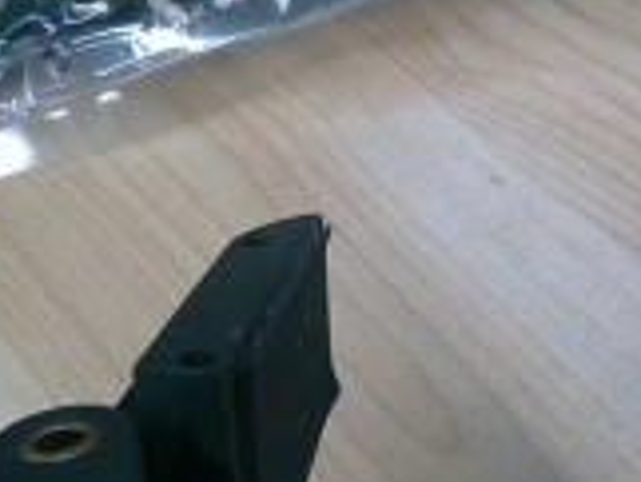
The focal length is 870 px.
(1) Which is farther out, pixel (216, 268) or pixel (535, 45)?
Solution: That would be pixel (535, 45).
(2) Now determine: pixel (105, 248) or pixel (189, 444), which is farther from the camera?
Solution: The more distant is pixel (105, 248).
(3) From this vantage point, how far off is pixel (45, 53)? No need to be exact.
Solution: I'd say 0.18 m.
(4) Work out how far pixel (368, 77) is from the camera's viewpoint. No need to be exact.
Solution: That's 0.18 m.
(5) Please tell me the depth of pixel (360, 181) as seen from the camera. No need to be exact.
Solution: Roughly 0.17 m.
